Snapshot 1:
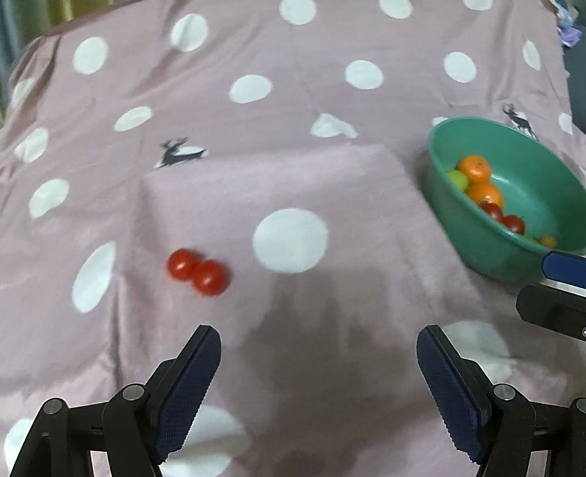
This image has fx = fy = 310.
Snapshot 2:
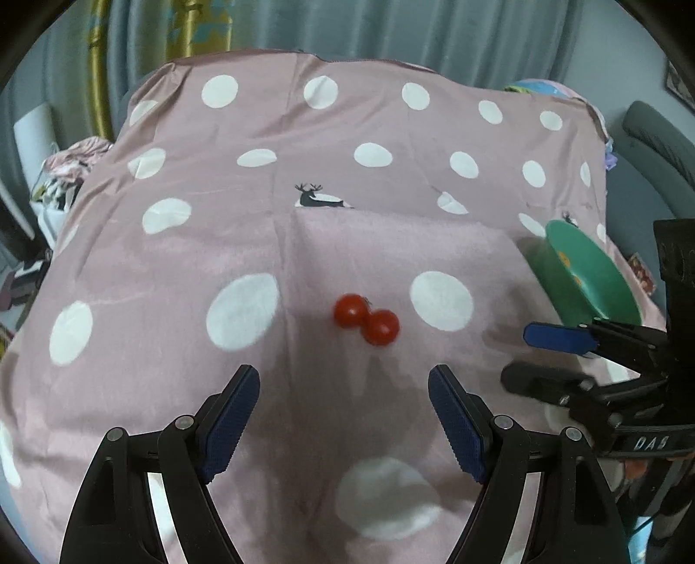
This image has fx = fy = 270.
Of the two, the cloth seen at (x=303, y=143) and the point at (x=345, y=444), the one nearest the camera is the point at (x=345, y=444).
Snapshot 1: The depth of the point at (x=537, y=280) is 221 millimeters.
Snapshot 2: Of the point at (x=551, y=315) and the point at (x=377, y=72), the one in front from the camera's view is the point at (x=551, y=315).
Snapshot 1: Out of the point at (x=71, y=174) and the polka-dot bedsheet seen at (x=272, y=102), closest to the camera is the point at (x=71, y=174).
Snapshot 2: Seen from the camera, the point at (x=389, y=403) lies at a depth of 185 millimeters.
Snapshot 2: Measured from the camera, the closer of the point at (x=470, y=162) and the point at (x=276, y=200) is the point at (x=276, y=200).
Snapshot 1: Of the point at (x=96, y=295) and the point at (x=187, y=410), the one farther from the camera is the point at (x=96, y=295).
